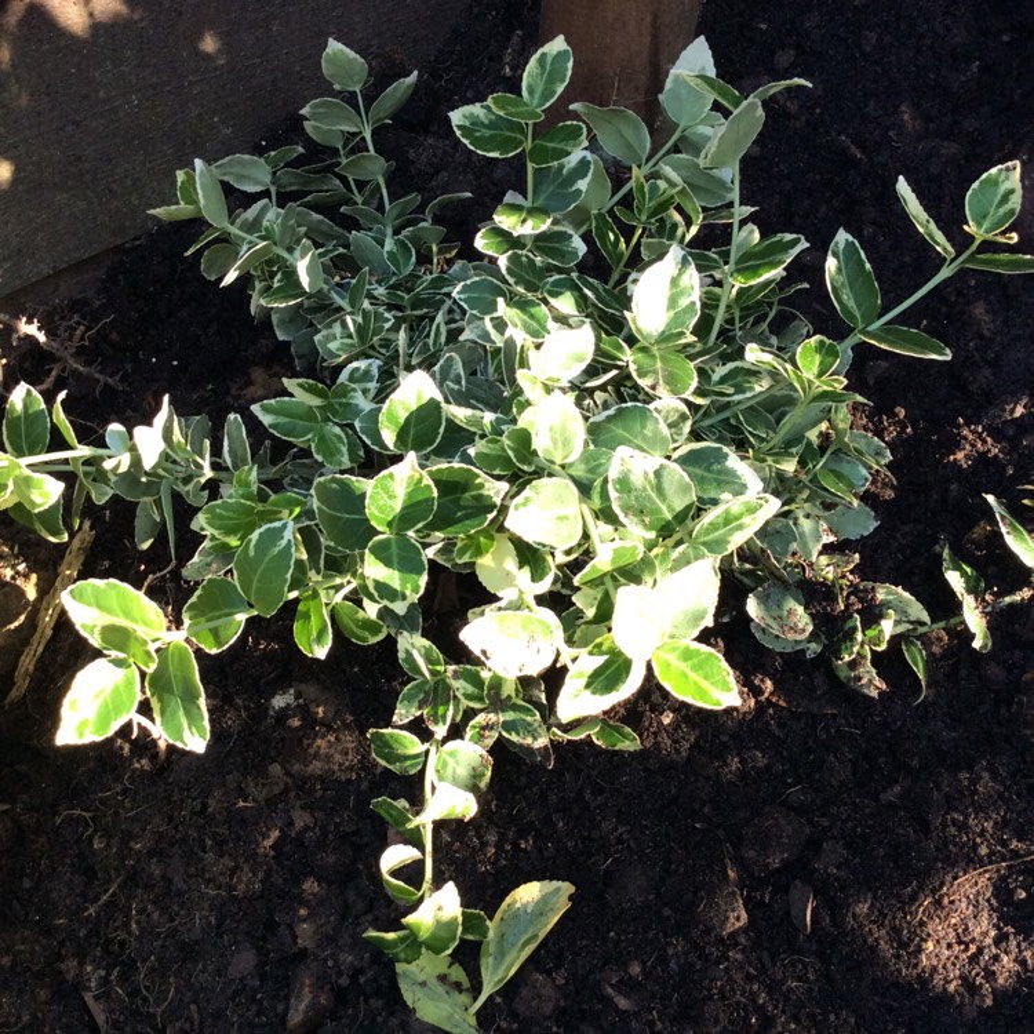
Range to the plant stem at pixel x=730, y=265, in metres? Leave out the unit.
0.456
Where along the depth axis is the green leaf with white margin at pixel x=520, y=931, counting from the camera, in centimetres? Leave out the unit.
44.4
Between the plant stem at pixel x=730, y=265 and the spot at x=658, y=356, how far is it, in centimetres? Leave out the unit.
4.8
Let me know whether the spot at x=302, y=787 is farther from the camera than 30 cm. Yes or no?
yes
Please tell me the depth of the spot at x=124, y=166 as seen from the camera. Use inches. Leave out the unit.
22.7
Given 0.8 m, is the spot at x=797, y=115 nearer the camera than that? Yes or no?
yes
